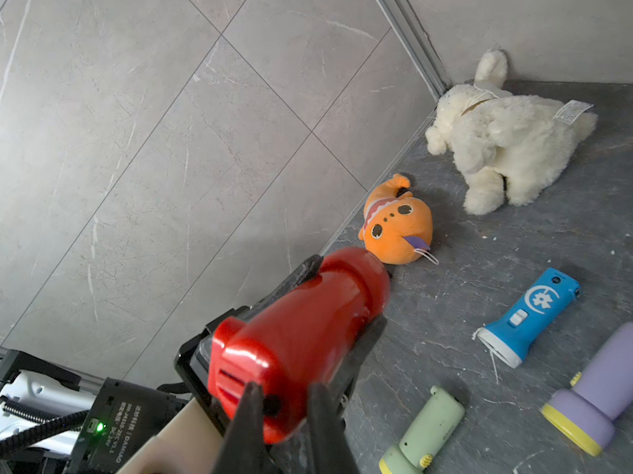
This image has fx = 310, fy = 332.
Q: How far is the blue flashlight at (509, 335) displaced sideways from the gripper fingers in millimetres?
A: Probably 246 millimetres right.
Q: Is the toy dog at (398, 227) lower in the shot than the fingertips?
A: No.
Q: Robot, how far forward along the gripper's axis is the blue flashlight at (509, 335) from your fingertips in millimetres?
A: 201 millimetres or so.
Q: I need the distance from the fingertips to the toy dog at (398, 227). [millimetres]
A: About 434 millimetres.
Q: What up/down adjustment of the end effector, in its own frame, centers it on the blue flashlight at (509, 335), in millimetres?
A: Go 180 millimetres down.
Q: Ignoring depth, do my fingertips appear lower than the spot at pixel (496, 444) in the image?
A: No.
